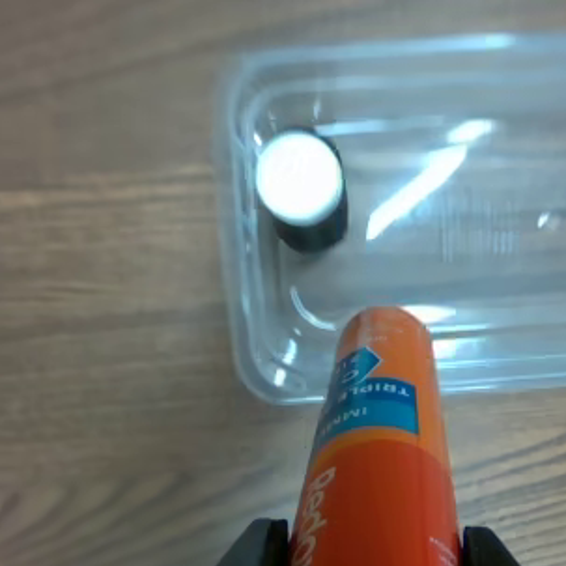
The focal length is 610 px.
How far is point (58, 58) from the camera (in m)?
0.300
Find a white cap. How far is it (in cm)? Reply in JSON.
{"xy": [301, 183], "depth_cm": 20.8}
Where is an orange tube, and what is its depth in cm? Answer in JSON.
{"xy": [370, 430], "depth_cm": 10.7}
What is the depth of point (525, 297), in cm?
33.8
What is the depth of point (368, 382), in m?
0.124
